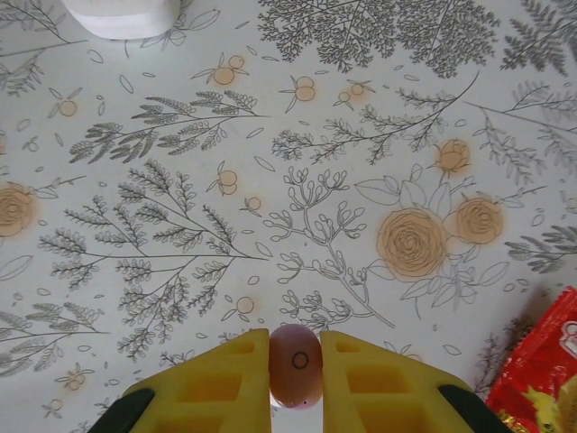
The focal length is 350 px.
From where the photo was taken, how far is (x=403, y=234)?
0.641 feet

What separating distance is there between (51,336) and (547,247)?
0.275m

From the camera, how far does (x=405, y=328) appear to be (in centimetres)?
19.0

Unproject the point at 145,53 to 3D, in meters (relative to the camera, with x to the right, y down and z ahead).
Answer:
(-0.084, -0.094, 0.202)

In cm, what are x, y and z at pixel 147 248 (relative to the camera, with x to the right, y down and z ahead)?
(-7.8, 1.7, 19.0)

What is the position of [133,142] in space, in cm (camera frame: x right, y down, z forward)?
(-8.8, -4.1, 19.6)

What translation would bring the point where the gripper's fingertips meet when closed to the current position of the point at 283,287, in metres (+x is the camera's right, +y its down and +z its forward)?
(-0.005, 0.003, 0.097)

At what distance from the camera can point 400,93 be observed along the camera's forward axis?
205 millimetres

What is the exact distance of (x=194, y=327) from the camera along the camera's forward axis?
18.6 centimetres

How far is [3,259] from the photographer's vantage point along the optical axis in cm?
18.6

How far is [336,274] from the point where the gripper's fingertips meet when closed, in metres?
0.101

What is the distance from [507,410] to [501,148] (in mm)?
140

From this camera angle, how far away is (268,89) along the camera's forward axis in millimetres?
202

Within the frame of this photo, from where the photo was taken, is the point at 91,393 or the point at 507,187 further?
the point at 507,187

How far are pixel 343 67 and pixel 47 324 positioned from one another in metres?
0.216

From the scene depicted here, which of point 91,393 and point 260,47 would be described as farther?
point 260,47

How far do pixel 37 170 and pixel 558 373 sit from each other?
0.289 m

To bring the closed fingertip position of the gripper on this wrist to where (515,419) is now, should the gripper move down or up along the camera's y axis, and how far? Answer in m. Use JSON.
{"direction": "down", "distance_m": 0.063}

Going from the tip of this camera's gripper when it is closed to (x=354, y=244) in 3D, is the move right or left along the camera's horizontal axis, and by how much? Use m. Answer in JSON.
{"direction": "right", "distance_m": 0.034}

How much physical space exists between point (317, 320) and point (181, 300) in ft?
0.241

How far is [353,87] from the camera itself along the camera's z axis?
0.670 feet

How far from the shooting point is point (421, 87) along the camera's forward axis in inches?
8.10

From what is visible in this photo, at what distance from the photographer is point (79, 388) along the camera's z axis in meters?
0.180

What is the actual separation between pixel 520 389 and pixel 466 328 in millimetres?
35
